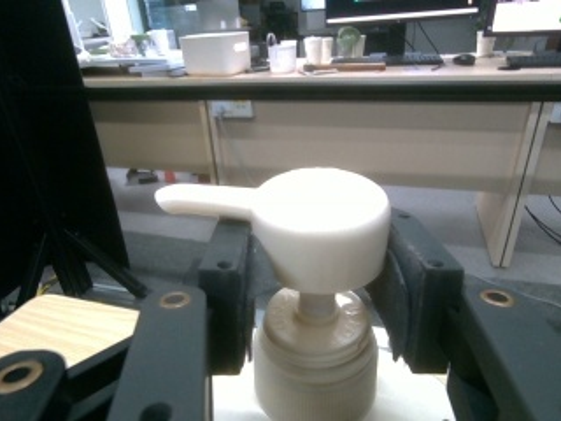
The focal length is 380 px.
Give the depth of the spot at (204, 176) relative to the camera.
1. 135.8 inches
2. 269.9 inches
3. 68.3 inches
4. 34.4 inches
3
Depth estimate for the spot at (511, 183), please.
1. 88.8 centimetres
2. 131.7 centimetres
2
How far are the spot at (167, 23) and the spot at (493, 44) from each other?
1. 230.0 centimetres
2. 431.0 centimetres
2
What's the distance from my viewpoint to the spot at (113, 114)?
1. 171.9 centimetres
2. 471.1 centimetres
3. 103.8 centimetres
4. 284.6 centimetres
1
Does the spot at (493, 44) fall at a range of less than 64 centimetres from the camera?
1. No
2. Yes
1
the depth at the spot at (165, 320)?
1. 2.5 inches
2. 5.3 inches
1
